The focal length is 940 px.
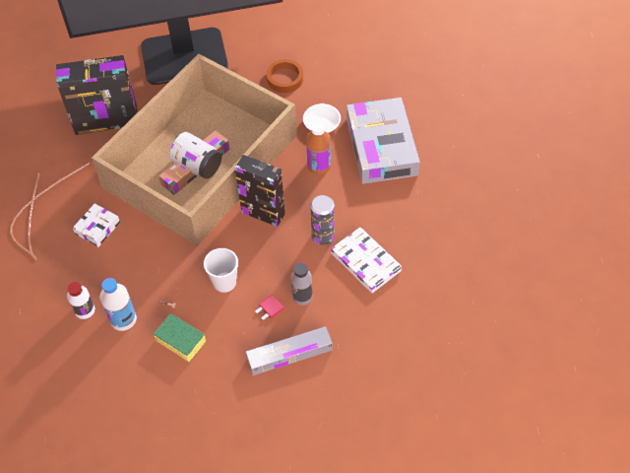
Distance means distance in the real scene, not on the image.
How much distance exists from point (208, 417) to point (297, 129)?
0.794 meters

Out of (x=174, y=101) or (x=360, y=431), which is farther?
(x=174, y=101)

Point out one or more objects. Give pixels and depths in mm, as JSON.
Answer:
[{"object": "monitor", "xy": [161, 47], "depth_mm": 2542}]

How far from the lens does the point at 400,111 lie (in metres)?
2.343

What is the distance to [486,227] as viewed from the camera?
2.217 m

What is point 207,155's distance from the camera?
2.248 m

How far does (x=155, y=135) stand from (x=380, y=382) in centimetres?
86.4

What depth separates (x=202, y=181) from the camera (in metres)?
2.302

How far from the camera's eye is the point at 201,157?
2.247m

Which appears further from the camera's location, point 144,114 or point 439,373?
point 144,114

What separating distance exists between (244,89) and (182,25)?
269mm

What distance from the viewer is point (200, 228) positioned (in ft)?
7.118

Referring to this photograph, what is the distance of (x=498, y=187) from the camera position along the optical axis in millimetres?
2279

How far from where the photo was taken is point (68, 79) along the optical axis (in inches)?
88.17

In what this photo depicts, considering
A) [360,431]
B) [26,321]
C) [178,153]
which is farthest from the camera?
[178,153]

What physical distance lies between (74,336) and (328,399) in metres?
0.582

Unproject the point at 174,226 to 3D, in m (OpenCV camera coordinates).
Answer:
(-0.328, -0.024, 2.199)

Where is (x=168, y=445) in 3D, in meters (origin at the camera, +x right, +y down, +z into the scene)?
(-0.301, 0.431, 1.939)
